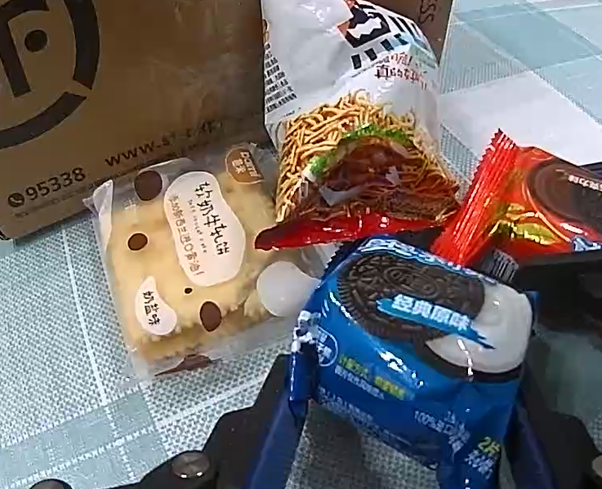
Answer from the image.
1. What distance separates the point at <68, 407> from the camera in millimetres? Roughly is fine.
173 mm.
2. is the camera less than 200 mm away from the point at <412, 185>
Answer yes or no.
Yes.
3. Depth of the point at <179, 379> from the viewer in millimetres? Roughly is fine.
179 mm.
4. Depth estimate for the point at <404, 359>, please. Measure in millimetres. Roughly is fine.
101 mm.
5. More than 300 mm between the camera and the point at <83, 15>? Answer yes or no.
No.
6. Now find how far the point at <404, 359> is from the point at <183, 66>. Measure in millimetres. Roughly is fine.
153 mm.
7. Checking: how far is the point at <183, 66> from my camera right now in millimetres? Roughly is fine.
195 mm.
8. How much distance separates the camera from the point at <317, 195> in millimetres? Roughly is fine.
171 mm.
